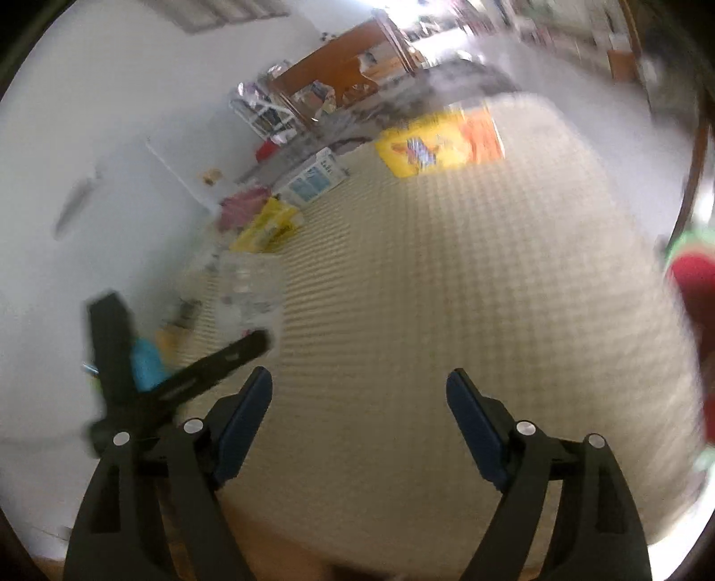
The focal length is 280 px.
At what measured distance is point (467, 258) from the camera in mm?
210

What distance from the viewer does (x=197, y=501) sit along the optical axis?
4.2 centimetres

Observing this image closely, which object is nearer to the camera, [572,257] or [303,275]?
[572,257]

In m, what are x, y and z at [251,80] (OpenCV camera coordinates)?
(-0.540, -1.118, 0.977)

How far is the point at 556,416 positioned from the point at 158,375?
22.33 inches

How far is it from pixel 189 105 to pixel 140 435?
4.033 feet

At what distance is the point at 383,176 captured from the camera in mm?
332

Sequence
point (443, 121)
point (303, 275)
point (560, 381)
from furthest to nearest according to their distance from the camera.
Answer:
1. point (303, 275)
2. point (443, 121)
3. point (560, 381)

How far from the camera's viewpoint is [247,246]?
1.218 ft

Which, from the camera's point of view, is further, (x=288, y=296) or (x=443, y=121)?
(x=288, y=296)

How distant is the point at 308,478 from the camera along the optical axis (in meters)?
0.197

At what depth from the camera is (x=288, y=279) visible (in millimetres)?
343

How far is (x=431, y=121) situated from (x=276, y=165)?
0.557 metres

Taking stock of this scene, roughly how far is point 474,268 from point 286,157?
0.640 metres

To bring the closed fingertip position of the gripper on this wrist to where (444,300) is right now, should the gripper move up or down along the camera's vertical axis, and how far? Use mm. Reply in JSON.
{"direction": "up", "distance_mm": 37}

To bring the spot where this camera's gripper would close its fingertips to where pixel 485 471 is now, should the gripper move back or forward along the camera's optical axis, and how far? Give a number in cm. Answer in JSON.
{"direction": "back", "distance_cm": 6.3}

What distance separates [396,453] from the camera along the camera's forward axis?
172 millimetres

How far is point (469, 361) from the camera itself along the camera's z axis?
0.173 metres

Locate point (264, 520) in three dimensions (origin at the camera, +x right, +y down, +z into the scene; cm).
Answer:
(-9.2, 21.6, 19.4)

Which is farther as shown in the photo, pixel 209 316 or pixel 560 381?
pixel 209 316

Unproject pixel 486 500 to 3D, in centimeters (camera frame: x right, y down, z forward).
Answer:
(7.9, 12.2, 12.2)

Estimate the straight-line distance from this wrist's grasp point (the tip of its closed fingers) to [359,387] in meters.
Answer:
0.092

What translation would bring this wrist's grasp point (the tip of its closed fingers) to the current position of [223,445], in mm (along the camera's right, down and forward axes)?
(-41, 6, -64)

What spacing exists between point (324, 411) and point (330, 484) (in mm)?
65

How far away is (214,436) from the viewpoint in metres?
0.067

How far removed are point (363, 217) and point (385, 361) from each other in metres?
0.176

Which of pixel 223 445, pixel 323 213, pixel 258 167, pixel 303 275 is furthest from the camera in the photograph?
pixel 258 167
